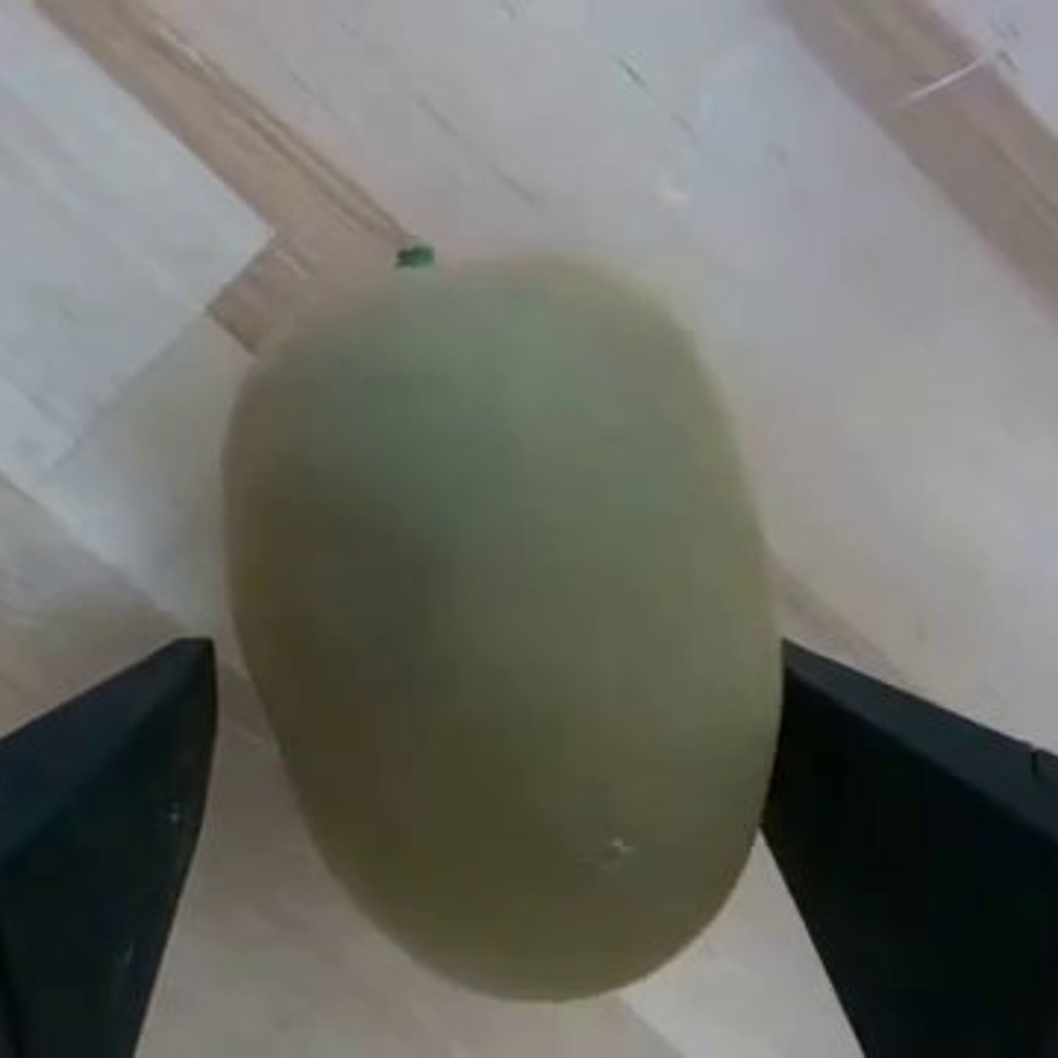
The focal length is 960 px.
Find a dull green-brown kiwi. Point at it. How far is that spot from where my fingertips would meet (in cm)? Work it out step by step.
Where the fingertips would meet: pixel (500, 687), depth ≈ 10.9 cm
Dull green-brown kiwi: pixel (501, 586), depth ≈ 7.9 cm
Ahead = object depth − fingertip depth = 7.9 − 10.9 = -3.0 cm
Right of the fingertips ≈ -0.3 cm
Down from the fingertips ≈ -1.3 cm
Distance = √(ahead² + right² + down²) = √((-3.0)² + (-0.3)² + (-1.3)²) = 3.3 cm
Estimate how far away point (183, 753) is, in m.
0.094
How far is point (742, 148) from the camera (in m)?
0.126
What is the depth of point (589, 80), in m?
0.123
